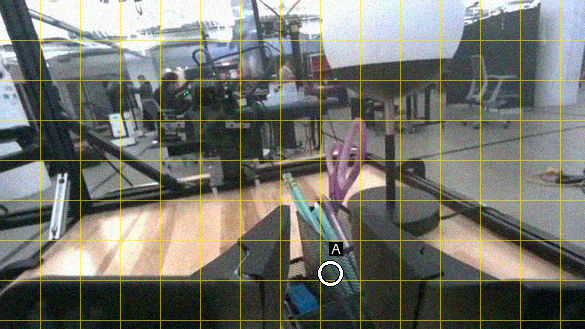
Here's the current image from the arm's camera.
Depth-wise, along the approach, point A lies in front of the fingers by 13.9cm.
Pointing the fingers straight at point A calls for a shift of 2.6cm to the right and 14.5cm down.
